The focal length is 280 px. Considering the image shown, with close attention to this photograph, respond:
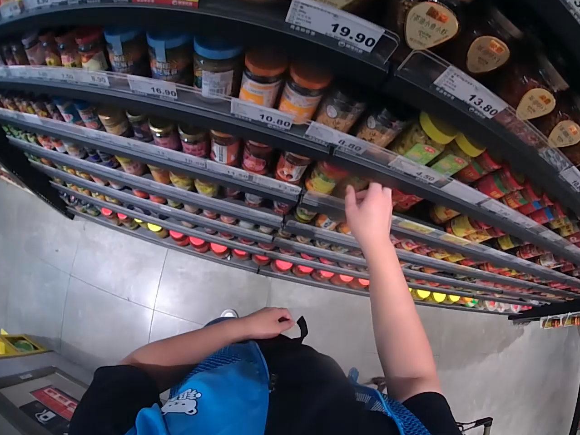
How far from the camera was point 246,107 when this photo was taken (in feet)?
1.183

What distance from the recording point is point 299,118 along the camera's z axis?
365 mm

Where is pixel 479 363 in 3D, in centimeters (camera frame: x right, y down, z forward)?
(139.8, 114.5, 154.5)

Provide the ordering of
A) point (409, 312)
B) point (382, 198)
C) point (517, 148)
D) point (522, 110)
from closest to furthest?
1. point (522, 110)
2. point (517, 148)
3. point (409, 312)
4. point (382, 198)

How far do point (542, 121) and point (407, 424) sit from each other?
0.422 metres

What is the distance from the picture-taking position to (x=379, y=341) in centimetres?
40.2

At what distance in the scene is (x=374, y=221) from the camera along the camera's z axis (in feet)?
1.436

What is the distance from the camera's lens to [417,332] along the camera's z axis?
1.273ft

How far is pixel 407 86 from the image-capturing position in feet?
0.805

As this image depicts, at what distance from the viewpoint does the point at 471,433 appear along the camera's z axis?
1.865ft

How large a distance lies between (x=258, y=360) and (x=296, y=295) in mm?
1134

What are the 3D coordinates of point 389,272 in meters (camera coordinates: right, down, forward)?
(0.158, 0.089, 0.419)

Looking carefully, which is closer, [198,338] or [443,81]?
[443,81]

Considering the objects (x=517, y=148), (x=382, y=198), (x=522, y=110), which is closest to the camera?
(x=522, y=110)

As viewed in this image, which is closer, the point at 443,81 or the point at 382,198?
the point at 443,81

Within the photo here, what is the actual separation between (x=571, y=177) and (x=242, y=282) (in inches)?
57.01

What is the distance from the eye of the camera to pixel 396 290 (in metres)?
0.410

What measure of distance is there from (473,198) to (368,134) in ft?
0.784

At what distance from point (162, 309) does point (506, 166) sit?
1507 mm

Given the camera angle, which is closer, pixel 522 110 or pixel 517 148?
pixel 522 110

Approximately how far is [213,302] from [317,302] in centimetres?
56.0

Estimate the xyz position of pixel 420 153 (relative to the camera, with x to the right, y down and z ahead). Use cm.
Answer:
(18.6, -9.6, 36.5)

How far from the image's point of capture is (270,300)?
1474 millimetres
